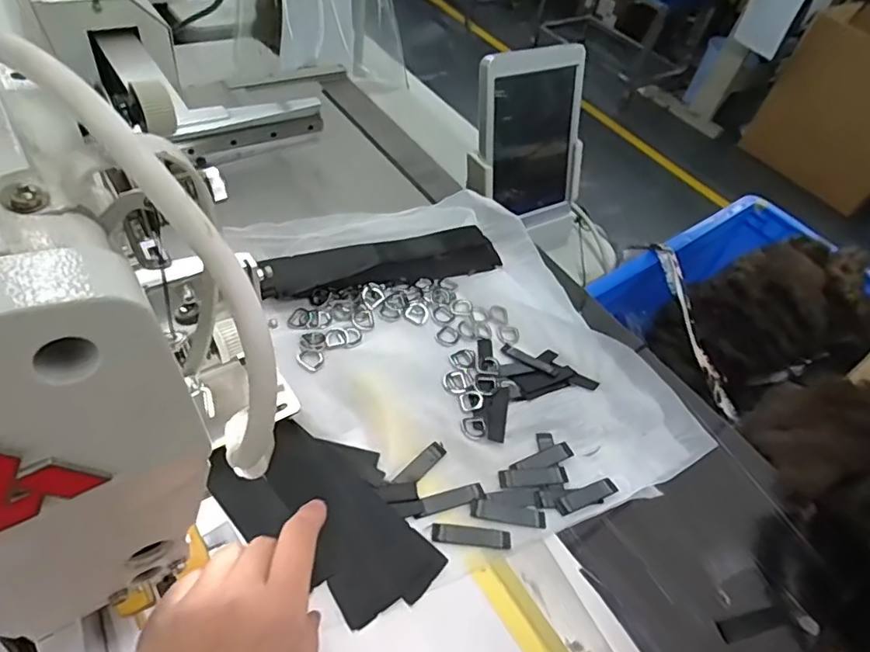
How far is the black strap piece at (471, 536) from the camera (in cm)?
36.1
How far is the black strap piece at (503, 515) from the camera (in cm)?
37.6
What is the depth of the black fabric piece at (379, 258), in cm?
49.9
